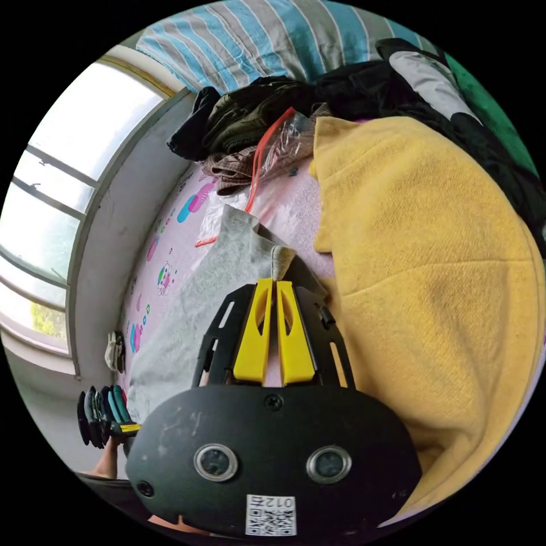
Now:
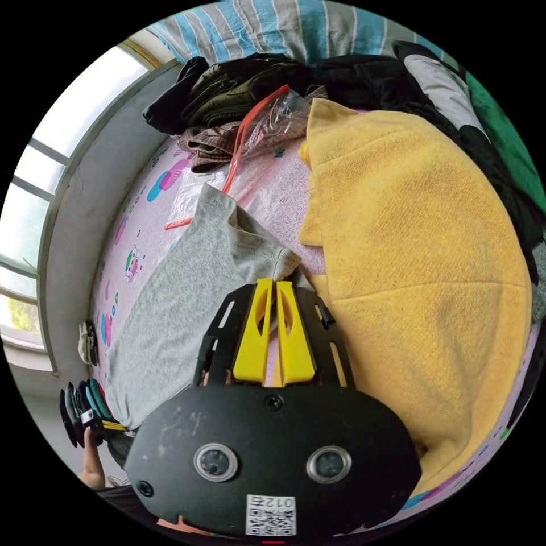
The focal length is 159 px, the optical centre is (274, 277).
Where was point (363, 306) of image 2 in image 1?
[367, 298]
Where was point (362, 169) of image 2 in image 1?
[360, 178]
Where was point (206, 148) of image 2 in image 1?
[228, 173]
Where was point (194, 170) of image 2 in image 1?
[219, 193]
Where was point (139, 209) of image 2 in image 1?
[170, 229]
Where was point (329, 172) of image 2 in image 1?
[333, 184]
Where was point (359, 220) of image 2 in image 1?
[358, 223]
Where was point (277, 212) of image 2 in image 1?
[294, 225]
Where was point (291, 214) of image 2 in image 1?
[306, 226]
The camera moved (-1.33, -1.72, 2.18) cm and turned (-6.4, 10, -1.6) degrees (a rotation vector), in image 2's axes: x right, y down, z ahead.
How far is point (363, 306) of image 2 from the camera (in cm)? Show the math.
Match in image 1: (367, 298)
Lens distortion: too large to triangulate
Estimated depth ≈ 10.7 cm
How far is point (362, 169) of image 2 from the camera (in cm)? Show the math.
Match in image 1: (360, 178)
Lens distortion: too large to triangulate
Estimated depth ≈ 12.3 cm
